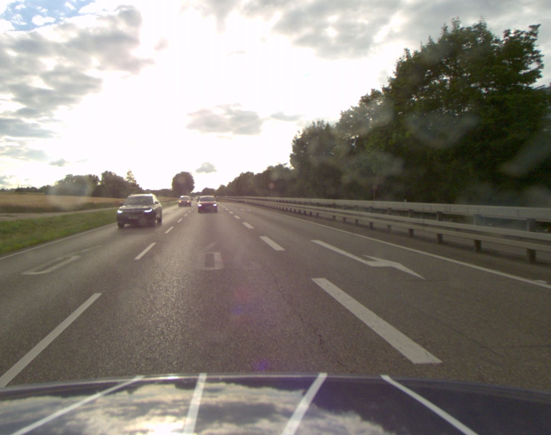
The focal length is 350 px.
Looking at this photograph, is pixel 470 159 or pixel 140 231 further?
pixel 470 159

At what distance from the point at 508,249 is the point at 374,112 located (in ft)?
118

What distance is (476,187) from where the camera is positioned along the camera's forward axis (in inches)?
1057

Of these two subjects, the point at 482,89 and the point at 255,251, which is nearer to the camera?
the point at 255,251

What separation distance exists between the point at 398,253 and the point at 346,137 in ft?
118

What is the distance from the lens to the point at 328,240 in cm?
1263

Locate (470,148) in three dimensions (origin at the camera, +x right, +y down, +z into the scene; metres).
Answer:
(11.68, -4.38, 25.00)

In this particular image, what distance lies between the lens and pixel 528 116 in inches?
927

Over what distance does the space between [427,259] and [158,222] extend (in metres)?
14.8

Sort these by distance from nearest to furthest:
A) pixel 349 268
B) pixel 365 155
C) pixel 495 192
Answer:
pixel 349 268 → pixel 495 192 → pixel 365 155

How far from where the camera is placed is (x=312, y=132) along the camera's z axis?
57.5m

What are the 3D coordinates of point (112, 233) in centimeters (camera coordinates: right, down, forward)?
(-731, 74, 1477)

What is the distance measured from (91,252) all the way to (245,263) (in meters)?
4.96

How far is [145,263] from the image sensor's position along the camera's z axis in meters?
8.25

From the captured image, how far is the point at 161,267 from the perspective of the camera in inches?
308

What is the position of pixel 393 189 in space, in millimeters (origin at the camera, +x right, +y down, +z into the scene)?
(10991, -2934, 38001)

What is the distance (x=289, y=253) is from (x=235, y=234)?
4737mm

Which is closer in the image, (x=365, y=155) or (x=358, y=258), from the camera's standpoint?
(x=358, y=258)

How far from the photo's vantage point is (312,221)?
19281 mm

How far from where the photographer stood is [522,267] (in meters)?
8.34

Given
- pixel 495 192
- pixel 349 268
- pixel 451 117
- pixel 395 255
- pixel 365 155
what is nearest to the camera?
pixel 349 268

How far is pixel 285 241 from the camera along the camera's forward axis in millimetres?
12350

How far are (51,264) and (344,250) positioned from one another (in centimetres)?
785
